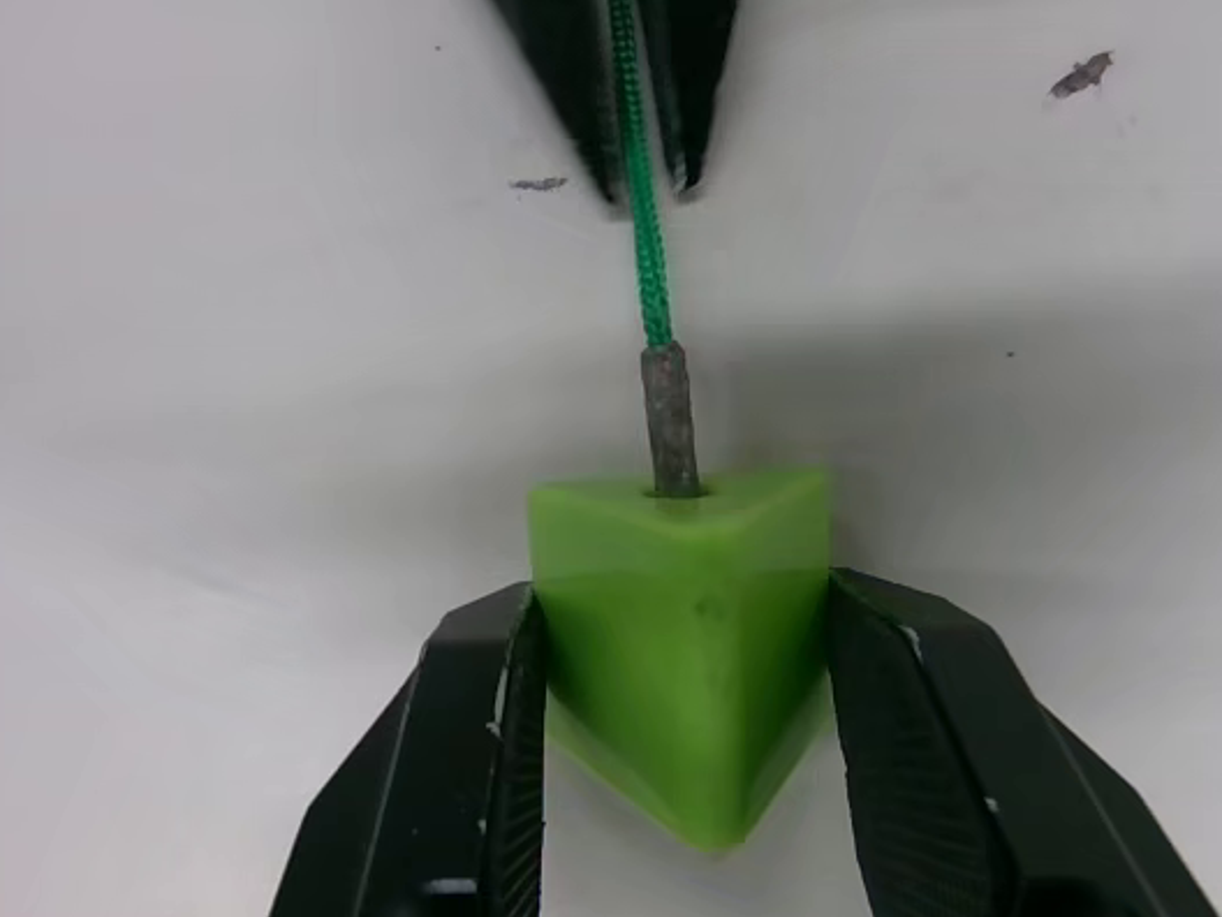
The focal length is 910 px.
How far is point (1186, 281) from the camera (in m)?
0.090
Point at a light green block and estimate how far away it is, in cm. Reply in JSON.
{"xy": [679, 628], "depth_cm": 7.8}
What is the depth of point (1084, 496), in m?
0.093
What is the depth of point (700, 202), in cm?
9.5
